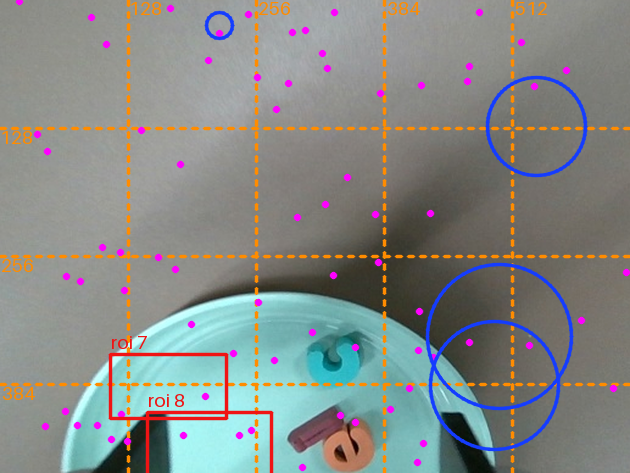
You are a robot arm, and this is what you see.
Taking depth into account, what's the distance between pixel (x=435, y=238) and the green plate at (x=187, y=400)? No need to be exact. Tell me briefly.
Best guess: 138 millimeters.
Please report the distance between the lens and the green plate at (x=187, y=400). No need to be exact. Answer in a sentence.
Its depth is about 222 millimeters.
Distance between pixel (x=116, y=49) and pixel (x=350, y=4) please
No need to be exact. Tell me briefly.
Somewhere around 97 millimeters.
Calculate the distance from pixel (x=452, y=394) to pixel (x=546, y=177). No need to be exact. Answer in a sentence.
It's about 106 millimeters.
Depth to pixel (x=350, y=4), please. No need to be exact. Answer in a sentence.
The camera is 191 millimeters from pixel (x=350, y=4).
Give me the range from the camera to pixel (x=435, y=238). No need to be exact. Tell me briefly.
Somewhere near 212 millimeters.
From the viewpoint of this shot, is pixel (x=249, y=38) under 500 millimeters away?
Yep.
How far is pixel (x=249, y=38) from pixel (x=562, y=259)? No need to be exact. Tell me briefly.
Looks like 169 millimeters.
